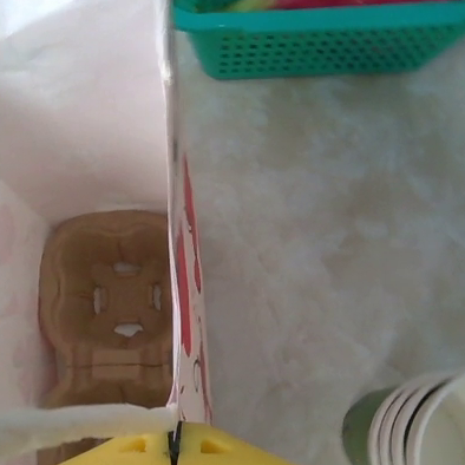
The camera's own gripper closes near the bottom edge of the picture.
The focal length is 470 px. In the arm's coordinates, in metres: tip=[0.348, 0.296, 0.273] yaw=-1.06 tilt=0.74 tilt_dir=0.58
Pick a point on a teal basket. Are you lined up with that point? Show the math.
Teal basket: at (387, 38)
Where the gripper would land if lowered straight down: (195, 420)
Gap right in the image ~ 0.146 m
Gap up in the image ~ 0.268 m
Image right, in the arm's axes = (cos(yaw), sin(yaw)) = (cos(-1.06), sin(-1.06)) = (0.489, -0.872)
Image up, in the arm's axes = (-sin(yaw), cos(yaw)) = (0.872, 0.489)
Move = gap right * image right + gap up * image up = 0.146 * (0.489, -0.872) + 0.268 * (0.872, 0.489) = (0.305, 0.004) m
New position = tip + move = (0.348, 0.296) + (0.305, 0.004) = (0.653, 0.300) m
Length of the move = sqrt(0.305**2 + 0.004**2) = 0.305 m
Lined up (within 0.02 m)? 0.305 >= 0.02, so no
